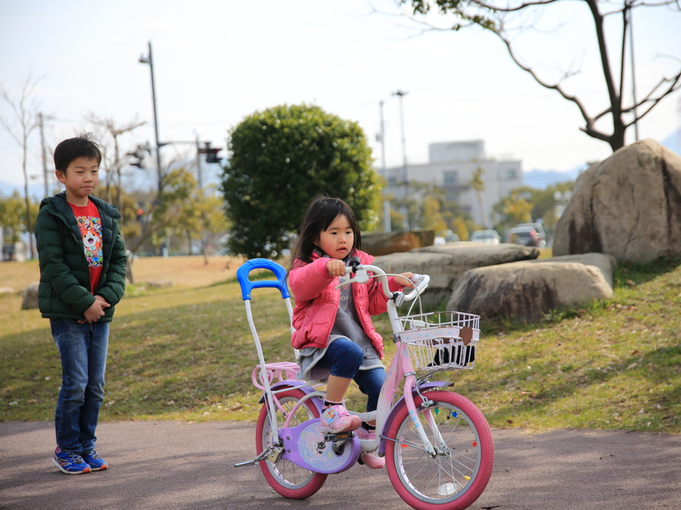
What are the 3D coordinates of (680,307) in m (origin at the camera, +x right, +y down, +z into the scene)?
(3.78, 0.58, 6.85)

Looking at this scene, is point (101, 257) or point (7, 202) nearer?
point (101, 257)

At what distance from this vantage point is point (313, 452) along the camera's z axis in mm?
3299

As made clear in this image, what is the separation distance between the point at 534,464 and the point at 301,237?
2.02m

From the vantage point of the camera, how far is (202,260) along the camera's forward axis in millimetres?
34995

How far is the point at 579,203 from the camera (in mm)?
8979

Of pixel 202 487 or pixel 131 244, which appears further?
pixel 131 244

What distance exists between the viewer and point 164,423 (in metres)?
5.72

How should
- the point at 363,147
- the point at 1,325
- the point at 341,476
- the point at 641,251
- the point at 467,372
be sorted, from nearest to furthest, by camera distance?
1. the point at 341,476
2. the point at 467,372
3. the point at 641,251
4. the point at 1,325
5. the point at 363,147

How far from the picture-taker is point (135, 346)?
8.27 metres

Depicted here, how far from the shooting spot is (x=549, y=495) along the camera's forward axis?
10.5 ft

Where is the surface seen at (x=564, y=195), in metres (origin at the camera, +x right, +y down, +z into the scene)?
(24.24, -6.47, 66.70)

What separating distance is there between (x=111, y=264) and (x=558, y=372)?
13.5 ft

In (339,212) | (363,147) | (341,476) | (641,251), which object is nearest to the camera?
(339,212)

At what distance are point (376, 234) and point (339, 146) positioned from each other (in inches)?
95.5

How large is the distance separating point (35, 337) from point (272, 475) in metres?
7.31

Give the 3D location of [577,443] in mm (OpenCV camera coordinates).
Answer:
(1626, 1293, 4235)

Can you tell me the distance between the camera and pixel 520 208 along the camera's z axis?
55.1 meters

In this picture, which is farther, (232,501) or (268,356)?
(268,356)

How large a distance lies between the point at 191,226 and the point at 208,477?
94.3 ft

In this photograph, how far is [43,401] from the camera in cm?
671

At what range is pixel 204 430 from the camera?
5.27 metres

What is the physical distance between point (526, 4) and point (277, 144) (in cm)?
601
